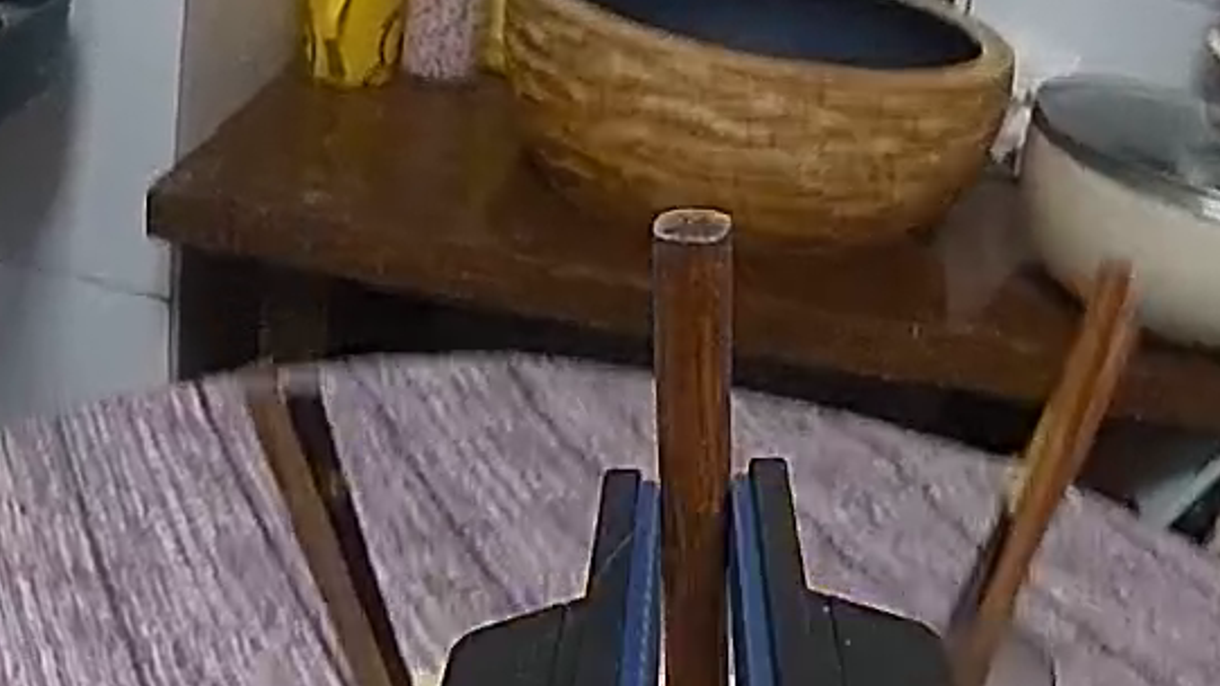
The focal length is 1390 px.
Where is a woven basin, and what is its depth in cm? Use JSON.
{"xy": [819, 107], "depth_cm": 86.8}
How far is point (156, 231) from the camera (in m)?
0.877
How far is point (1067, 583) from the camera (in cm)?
62.9
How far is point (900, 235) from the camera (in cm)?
97.1
